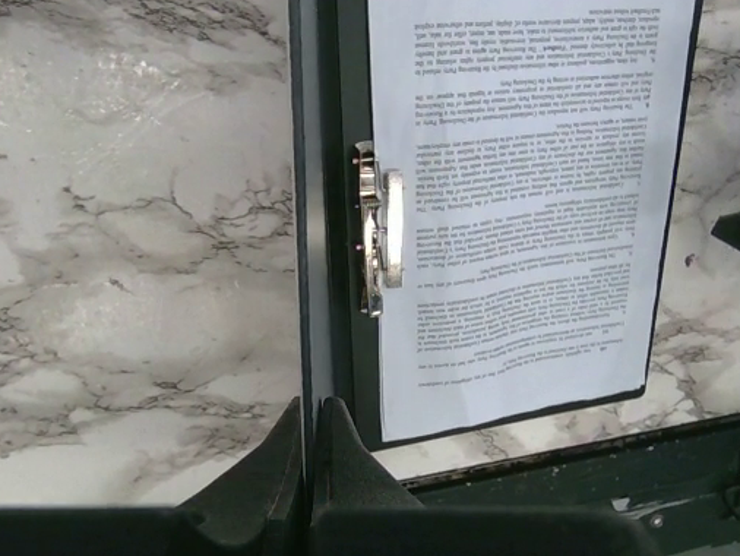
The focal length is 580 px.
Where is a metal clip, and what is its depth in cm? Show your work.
Location: (380, 189)
Edges: (361, 229), (402, 227)
Apparent span = √((402 − 361)² + (229 − 227)²) = 41 px
Physical span ≈ 2.3 cm
Depth = focal length × physical span ÷ apparent span = 580 × 2.3 ÷ 41 = 32.5 cm
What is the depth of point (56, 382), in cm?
33.0
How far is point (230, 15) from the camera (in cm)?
28.7
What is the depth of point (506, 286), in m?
0.374
